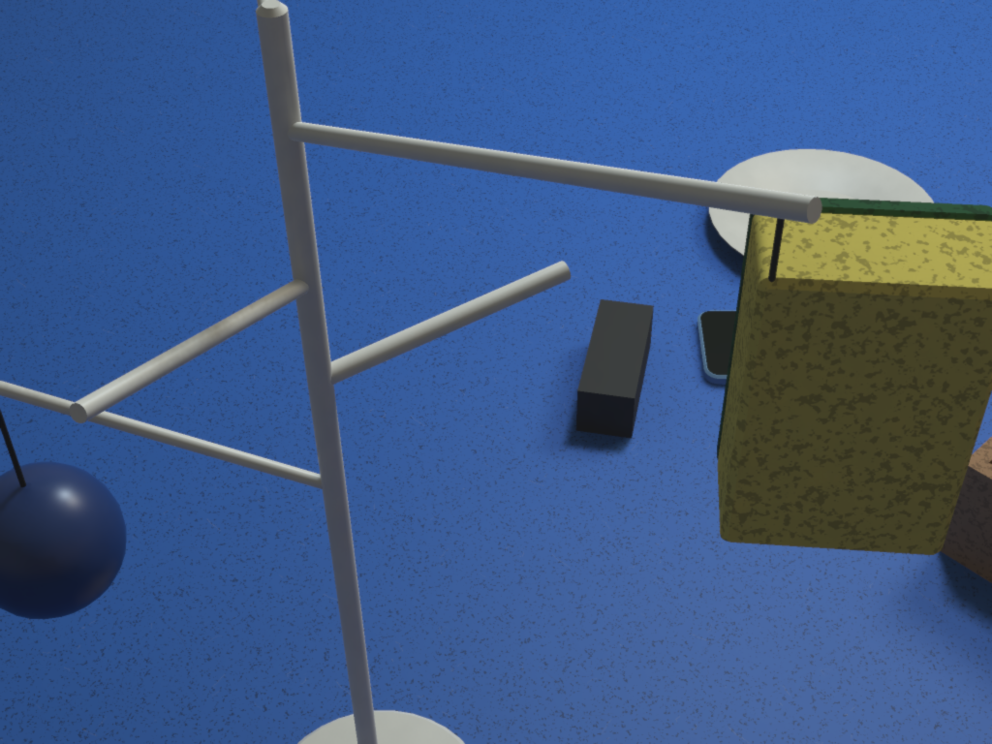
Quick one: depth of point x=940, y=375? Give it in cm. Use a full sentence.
The distance from the camera to point x=940, y=375 comes out to 34.3 cm.
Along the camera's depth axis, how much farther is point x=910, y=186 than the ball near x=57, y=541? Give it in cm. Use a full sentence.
Point x=910, y=186 is farther from the camera than the ball near x=57, y=541 by 54.2 cm.
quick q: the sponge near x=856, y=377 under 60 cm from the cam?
yep
